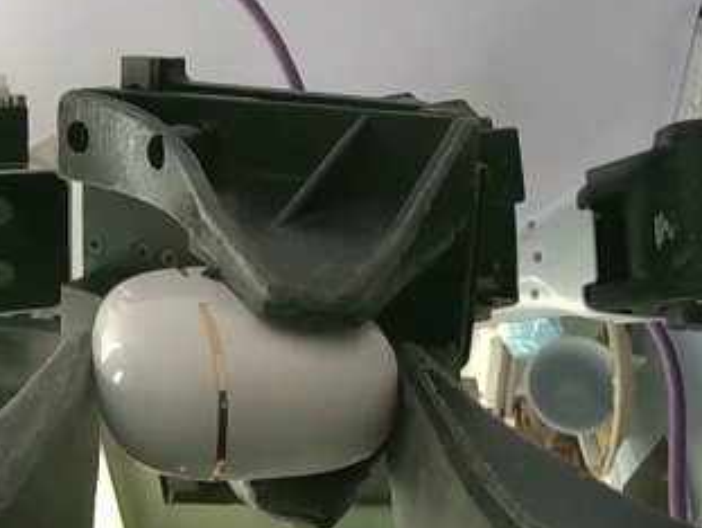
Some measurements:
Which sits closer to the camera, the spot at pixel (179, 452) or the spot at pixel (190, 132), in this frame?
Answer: Going with the spot at pixel (179, 452).
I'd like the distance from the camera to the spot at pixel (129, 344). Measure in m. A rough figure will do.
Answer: Roughly 0.12 meters.
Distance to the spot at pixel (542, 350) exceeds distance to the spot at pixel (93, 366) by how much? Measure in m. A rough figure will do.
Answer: by 0.70 meters
